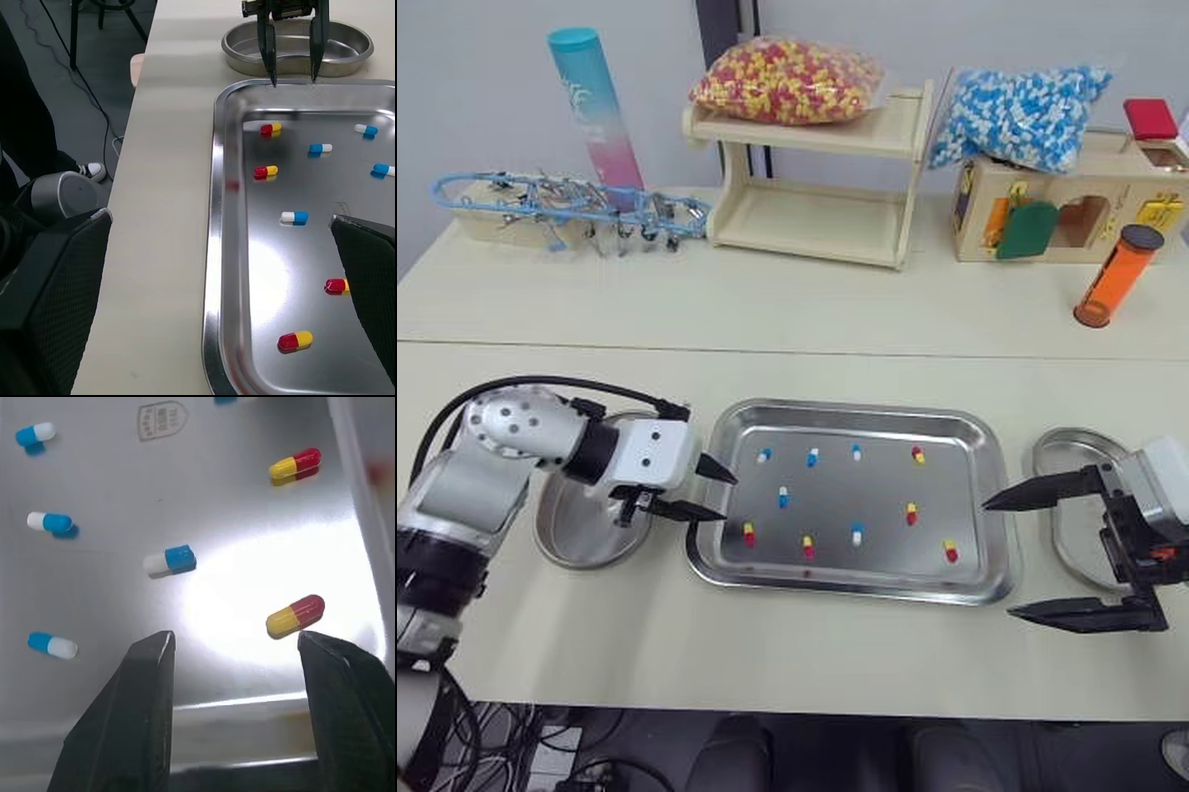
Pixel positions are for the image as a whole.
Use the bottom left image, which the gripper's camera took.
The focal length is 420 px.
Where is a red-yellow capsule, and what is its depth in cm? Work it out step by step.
Location: (294, 617)
Endpoints: (267, 631), (324, 602)
Size in pixels = sqrt((324 - 267)**2 + (631 - 602)**2) = 64 px
Actual size ~ 2.2 cm
Depth = focal length * actual size / size in pixels = 420 * 2.2 / 64 = 14.4 cm
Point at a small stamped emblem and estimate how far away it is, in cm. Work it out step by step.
Location: (159, 421)
Endpoints: (138, 424), (186, 415)
Size in pixels = sqrt((186 - 138)**2 + (424 - 415)**2) = 49 px
Actual size ~ 2.2 cm
Depth = focal length * actual size / size in pixels = 420 * 2.2 / 49 = 18.9 cm
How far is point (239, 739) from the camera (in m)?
0.128
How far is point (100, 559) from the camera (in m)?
0.170
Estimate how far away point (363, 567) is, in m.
0.147
